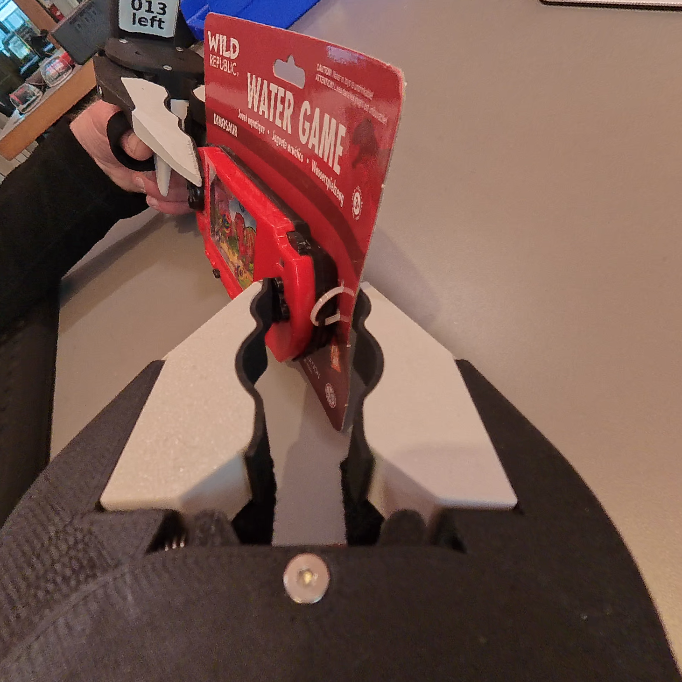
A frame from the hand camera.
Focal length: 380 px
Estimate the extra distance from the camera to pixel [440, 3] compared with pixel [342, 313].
21.0cm
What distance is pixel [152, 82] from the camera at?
24.3cm
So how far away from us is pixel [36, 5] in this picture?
325.3cm
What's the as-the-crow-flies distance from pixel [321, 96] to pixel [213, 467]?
11.5cm
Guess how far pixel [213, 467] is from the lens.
6.7cm
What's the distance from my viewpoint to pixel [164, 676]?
4.2cm
